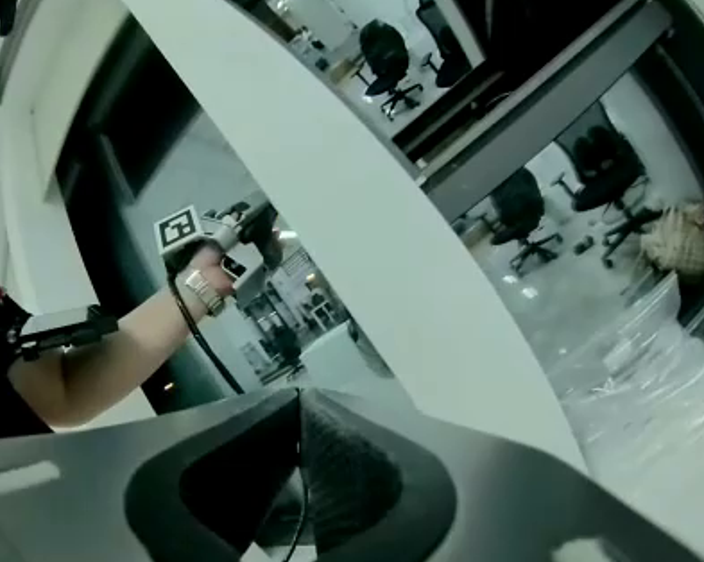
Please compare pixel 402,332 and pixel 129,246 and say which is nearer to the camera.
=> Pixel 402,332, by the look of it.
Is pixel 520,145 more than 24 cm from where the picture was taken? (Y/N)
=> Y
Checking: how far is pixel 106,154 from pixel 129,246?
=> approx 55.0 cm
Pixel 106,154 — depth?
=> Around 90.1 cm.
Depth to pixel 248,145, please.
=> Pixel 248,145 sits about 19.6 cm away.
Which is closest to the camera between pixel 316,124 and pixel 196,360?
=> I'd say pixel 316,124.
